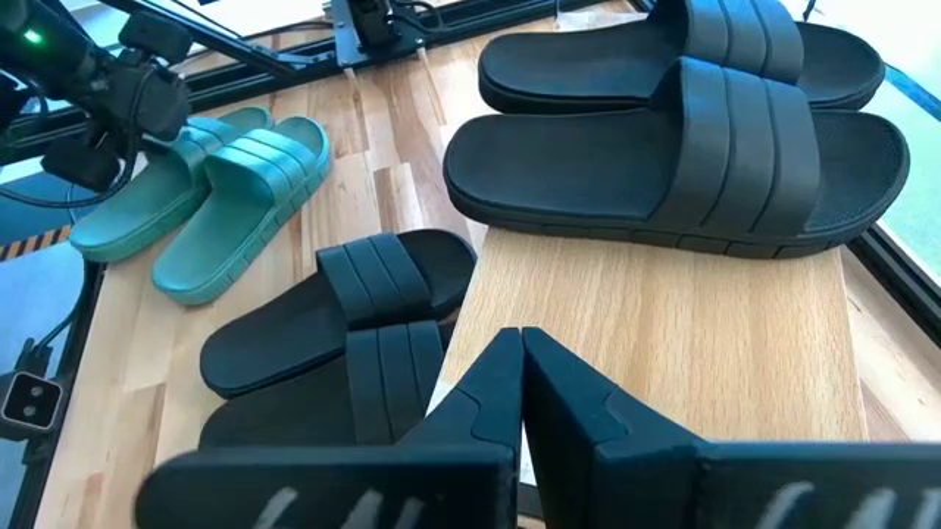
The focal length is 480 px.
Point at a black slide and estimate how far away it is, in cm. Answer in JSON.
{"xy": [730, 174], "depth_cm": 22.8}
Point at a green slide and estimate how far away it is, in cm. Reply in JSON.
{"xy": [266, 171], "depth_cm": 51.2}
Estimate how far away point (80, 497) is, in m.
0.389
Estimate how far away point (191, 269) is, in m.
0.472
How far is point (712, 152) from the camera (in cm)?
22.8
